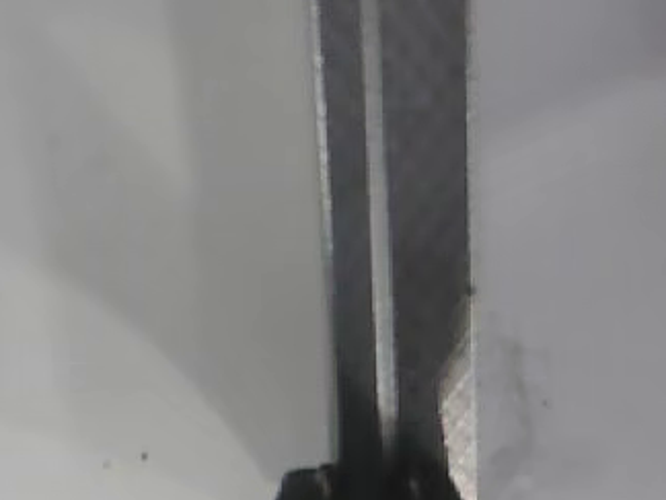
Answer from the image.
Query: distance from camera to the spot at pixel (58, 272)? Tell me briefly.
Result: I'd estimate 162 millimetres.
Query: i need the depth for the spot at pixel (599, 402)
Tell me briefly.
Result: It's 168 millimetres away.
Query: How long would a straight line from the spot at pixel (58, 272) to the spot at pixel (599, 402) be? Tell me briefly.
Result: That's roughly 91 millimetres.
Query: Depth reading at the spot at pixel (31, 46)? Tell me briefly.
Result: I'd say 152 millimetres.
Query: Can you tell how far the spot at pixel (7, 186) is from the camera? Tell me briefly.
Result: Approximately 159 millimetres.
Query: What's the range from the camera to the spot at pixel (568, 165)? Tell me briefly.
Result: Maybe 156 millimetres.
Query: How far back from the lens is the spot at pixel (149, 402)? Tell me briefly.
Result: Its depth is about 168 millimetres.
